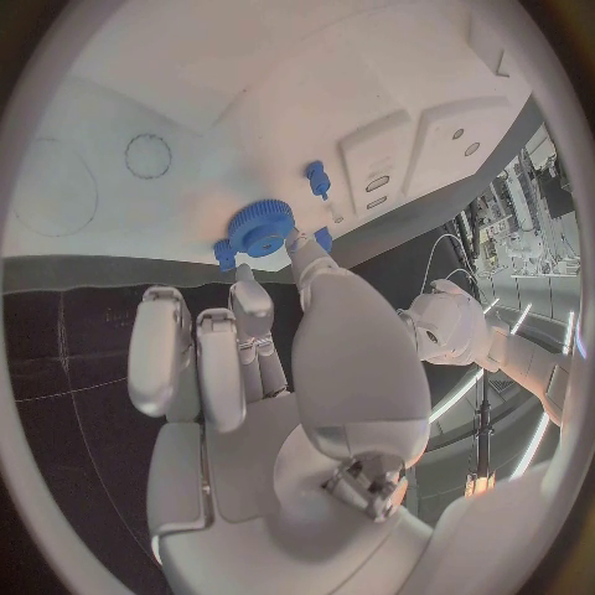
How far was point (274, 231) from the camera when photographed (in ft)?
0.436

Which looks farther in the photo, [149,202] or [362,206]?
[362,206]

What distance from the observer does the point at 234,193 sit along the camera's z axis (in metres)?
0.103

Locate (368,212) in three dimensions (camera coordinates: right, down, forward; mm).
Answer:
(95, -84, 185)

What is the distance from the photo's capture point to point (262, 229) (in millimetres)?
129

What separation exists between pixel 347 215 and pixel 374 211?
0.040 metres

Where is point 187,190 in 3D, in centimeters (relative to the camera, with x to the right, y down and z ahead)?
(-6.3, -5.2, 8.1)

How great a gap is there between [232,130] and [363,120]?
75 millimetres

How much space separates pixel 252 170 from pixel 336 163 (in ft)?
0.200

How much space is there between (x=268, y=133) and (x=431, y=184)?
212mm

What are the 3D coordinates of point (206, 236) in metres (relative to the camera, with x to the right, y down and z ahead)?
(-0.076, -0.043, 0.133)

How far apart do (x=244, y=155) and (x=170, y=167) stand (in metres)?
0.041

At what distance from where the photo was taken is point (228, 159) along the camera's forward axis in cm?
7.6

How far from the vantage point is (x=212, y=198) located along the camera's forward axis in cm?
9.8

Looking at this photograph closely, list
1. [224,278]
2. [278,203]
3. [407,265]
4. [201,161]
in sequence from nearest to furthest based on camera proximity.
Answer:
1. [201,161]
2. [278,203]
3. [224,278]
4. [407,265]

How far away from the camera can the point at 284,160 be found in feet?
0.300

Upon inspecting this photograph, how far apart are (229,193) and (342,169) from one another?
86 millimetres

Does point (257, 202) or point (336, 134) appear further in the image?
point (257, 202)

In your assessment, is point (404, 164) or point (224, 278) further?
point (224, 278)

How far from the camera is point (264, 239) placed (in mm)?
135

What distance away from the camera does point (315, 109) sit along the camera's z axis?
6.3 cm

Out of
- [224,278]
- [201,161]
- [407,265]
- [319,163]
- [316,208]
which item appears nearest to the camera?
[201,161]

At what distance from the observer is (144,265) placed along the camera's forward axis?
12.3 cm
